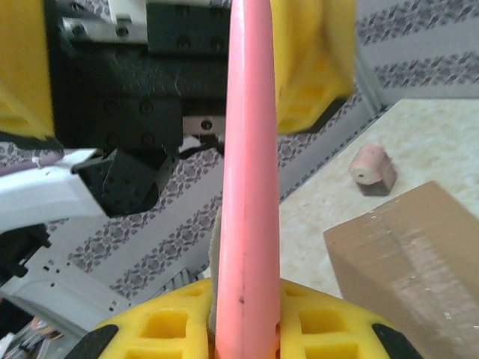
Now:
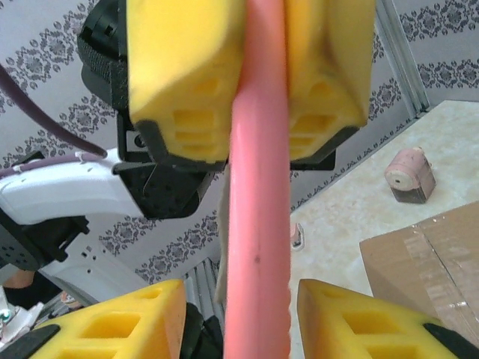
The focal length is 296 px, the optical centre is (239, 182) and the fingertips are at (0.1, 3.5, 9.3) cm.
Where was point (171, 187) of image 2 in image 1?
[130, 180]
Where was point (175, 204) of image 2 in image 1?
[135, 197]
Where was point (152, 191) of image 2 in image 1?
[111, 186]
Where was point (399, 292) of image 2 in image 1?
[360, 274]
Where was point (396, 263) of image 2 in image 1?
[356, 248]
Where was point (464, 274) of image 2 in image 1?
[416, 250]
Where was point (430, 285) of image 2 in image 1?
[387, 264]
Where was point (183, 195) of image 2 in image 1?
[142, 187]
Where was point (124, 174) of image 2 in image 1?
[83, 173]
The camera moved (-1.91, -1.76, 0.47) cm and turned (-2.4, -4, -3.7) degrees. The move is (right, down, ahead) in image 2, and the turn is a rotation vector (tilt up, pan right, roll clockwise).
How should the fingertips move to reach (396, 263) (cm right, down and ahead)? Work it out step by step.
In image 1: (356, 248)
Lens distortion: small
With the camera's turn undone = (356, 248) rotated by (2.4, 4, 3.7) degrees = (375, 245)
Shift in x = 375 - 396 = -21 px
Pixels from centre = 375 - 239 = 136 px
Depth = (focal length · move right - pixels from centre · move ahead) / shift = (296 · (-1.91) - 136 · 0.47) / (-21) = (-565.36 - 63.92) / (-21) = -629.28 / (-21) = 30.0 cm
Right of the camera ≈ 16.1 cm
Down from the camera ≈ 8.3 cm
From the fingertips = (right, down, depth) - fingertips = (16.1, 8.3, 30.0) - (0.1, 3.5, 9.3) = (16.0, 4.8, 20.7) cm
Between the fingers? no
